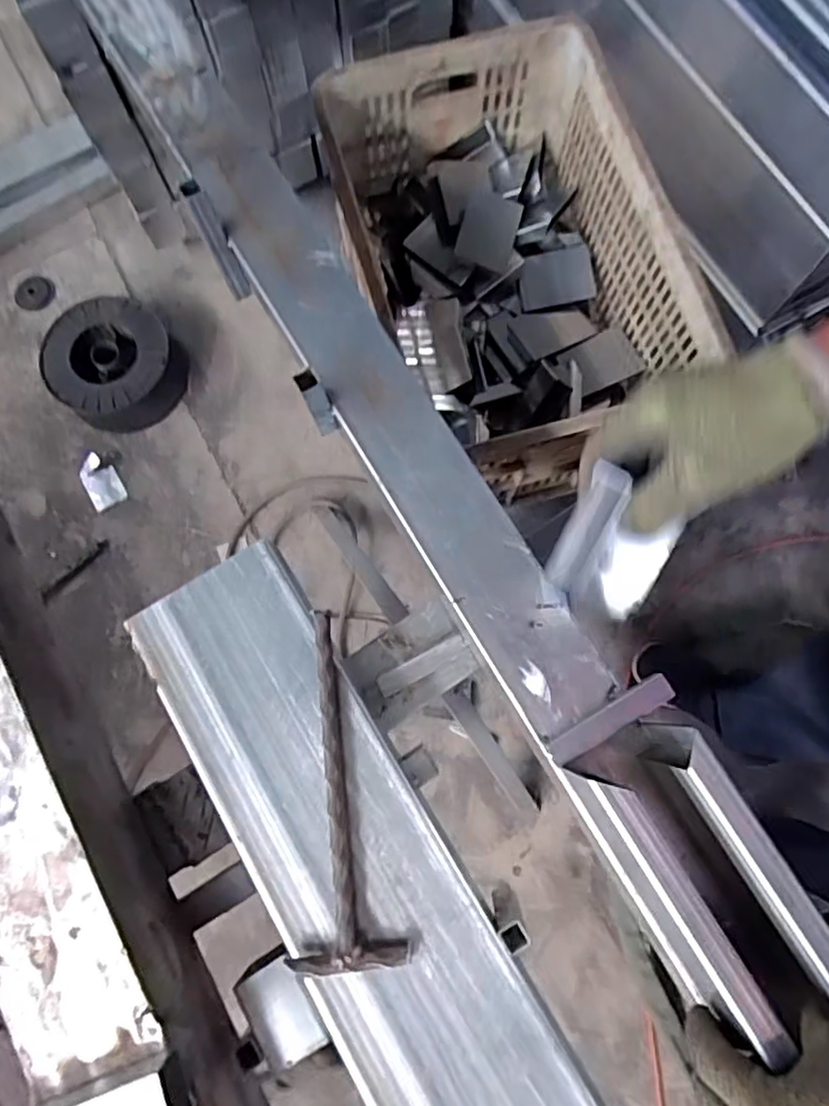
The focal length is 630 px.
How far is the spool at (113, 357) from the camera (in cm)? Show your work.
Endpoints: (39, 364), (188, 364)
Real size ≈ 31.0 cm
Size in the image = 188 - 39 = 149 px
Distance = focal length × real size / size in the image = 630 × 31.0 / 149 = 131.1 cm
